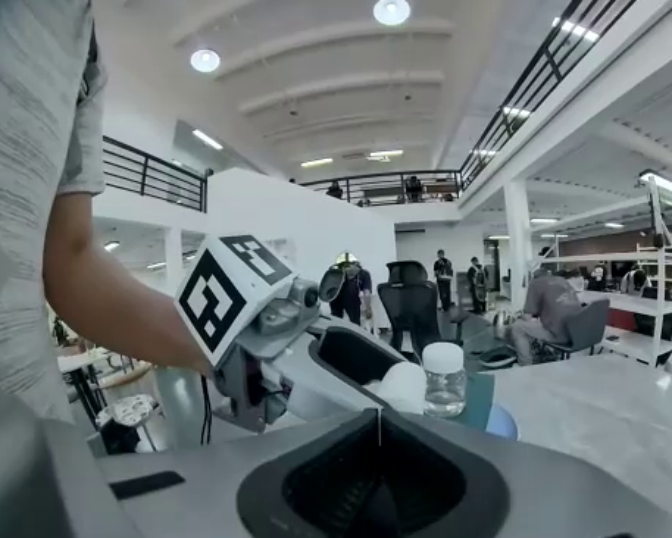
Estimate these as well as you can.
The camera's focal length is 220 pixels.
1. i need the depth for the jar
Tell me briefly.
That's 0.28 m.
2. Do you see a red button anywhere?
No
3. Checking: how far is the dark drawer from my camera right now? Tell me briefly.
I don't see a dark drawer.
